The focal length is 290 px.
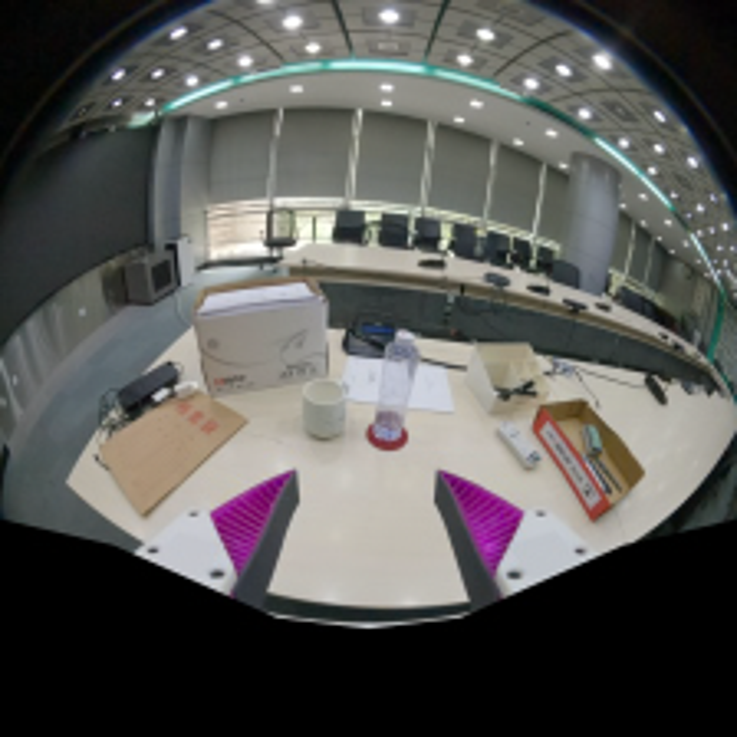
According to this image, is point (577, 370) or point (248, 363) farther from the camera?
point (577, 370)

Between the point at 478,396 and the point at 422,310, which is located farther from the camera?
the point at 422,310

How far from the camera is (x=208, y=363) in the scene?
1.936ft

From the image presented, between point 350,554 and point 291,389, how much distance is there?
43.8 cm

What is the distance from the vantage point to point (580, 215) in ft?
10.23

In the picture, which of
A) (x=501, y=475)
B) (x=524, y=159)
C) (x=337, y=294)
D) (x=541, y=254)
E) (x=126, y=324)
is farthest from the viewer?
(x=541, y=254)

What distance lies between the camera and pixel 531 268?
17.841 ft

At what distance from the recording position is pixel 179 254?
3298mm

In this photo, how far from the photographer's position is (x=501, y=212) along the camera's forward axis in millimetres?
4899

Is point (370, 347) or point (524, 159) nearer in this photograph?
point (370, 347)

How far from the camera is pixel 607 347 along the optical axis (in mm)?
2609

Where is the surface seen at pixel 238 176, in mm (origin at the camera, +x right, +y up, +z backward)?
(-2375, 3443, -3900)

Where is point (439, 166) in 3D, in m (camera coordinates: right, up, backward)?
(1.301, 3.790, -4.327)

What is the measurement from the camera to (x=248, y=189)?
13.444 ft

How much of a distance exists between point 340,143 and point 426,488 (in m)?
5.43

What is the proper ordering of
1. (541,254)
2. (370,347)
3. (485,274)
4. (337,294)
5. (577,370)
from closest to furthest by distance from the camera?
(370,347) → (577,370) → (485,274) → (337,294) → (541,254)

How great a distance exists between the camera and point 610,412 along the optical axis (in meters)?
0.74

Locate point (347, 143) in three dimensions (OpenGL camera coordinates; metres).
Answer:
(-0.410, 3.966, -3.918)

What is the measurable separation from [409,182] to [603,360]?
14.327 feet

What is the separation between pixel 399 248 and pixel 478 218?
1904 millimetres

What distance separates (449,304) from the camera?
2.57 meters

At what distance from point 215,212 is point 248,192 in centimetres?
73.7

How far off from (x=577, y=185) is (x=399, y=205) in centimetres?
334.8
